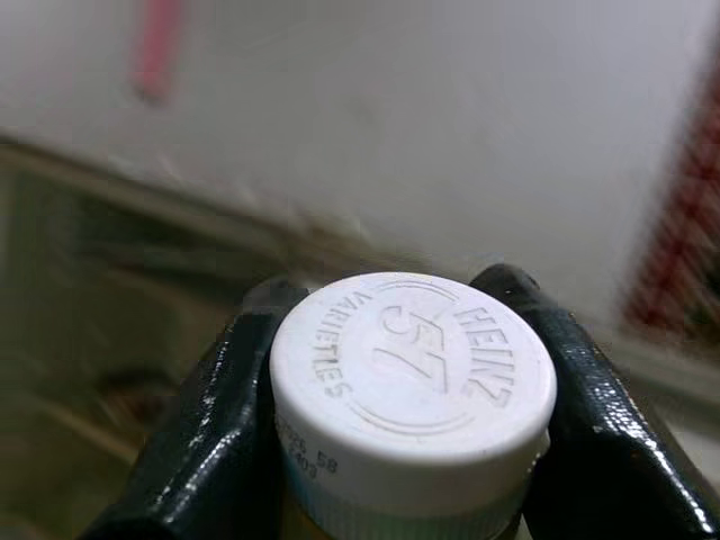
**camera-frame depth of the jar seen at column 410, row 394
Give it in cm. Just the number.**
6

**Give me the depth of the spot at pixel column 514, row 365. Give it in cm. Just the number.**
6

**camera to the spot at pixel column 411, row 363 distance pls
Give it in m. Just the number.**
0.06

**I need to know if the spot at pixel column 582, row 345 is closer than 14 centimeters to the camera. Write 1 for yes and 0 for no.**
1

